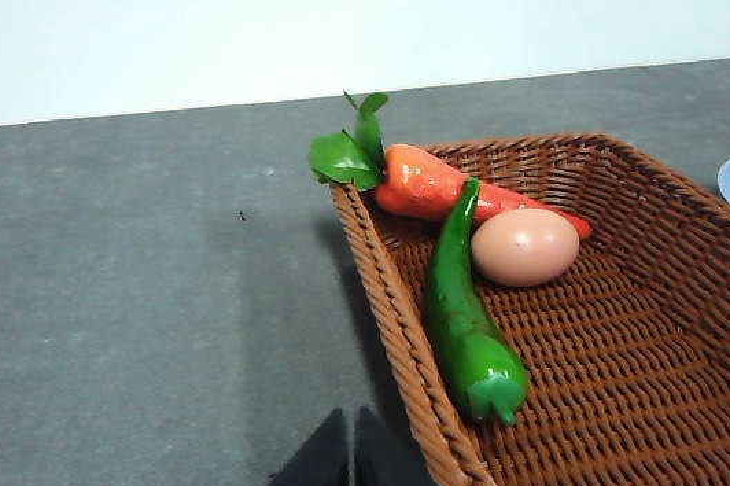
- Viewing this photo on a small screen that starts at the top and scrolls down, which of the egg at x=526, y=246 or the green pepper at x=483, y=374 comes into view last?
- The green pepper
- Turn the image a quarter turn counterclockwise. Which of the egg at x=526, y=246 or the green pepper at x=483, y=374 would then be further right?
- The green pepper
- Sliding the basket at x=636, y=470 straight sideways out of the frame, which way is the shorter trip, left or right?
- Right
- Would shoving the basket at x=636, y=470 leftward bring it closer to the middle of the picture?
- Yes
